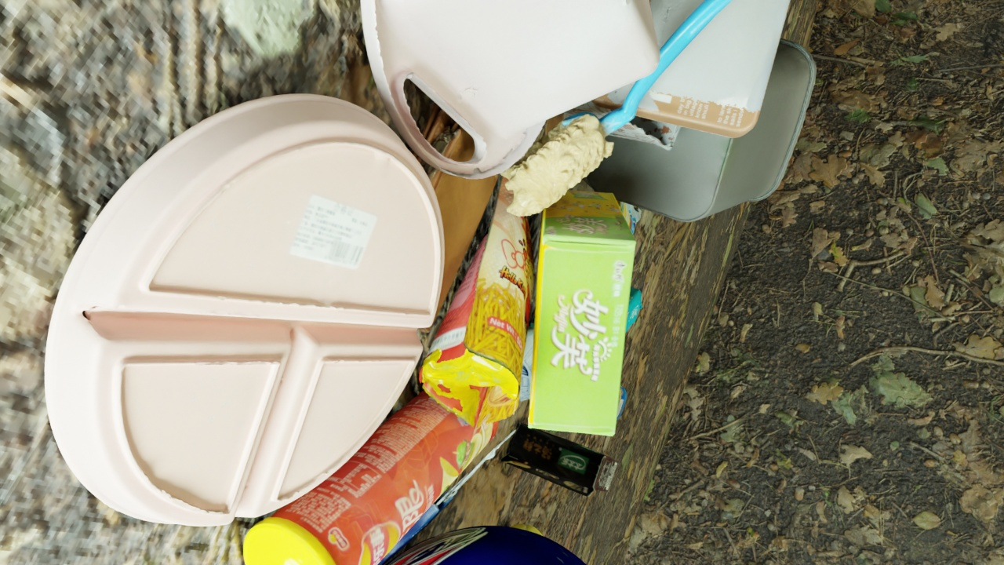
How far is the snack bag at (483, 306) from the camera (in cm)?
56.8
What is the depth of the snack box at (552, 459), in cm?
87.5
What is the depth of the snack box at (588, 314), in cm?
62.2
